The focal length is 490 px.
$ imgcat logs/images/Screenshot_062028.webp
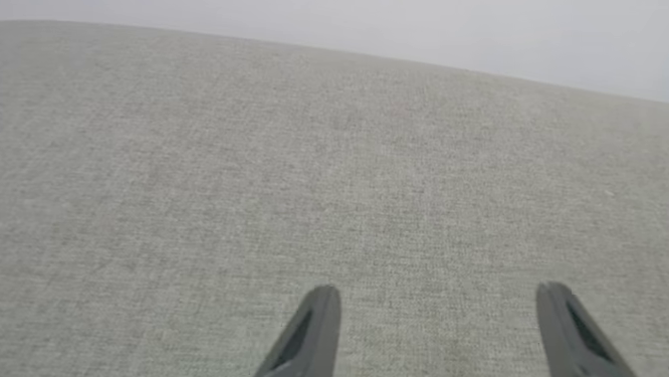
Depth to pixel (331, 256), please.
approx. 192 millimeters

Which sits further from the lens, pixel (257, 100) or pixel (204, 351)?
pixel (257, 100)

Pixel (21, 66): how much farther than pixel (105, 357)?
approx. 167 millimeters

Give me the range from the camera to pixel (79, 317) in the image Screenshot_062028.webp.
approx. 174 millimeters

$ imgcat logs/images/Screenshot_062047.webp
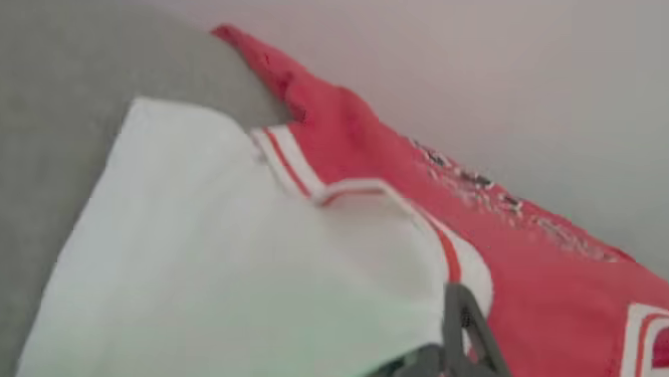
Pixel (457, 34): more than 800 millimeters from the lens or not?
no

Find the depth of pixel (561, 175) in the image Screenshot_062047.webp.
approx. 506 millimeters

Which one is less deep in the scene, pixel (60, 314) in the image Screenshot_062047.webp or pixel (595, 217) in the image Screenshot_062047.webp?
pixel (60, 314) in the image Screenshot_062047.webp

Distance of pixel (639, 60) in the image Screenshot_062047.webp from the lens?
approx. 402 millimeters

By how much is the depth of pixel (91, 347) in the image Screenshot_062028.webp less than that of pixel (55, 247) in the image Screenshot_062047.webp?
30 millimeters

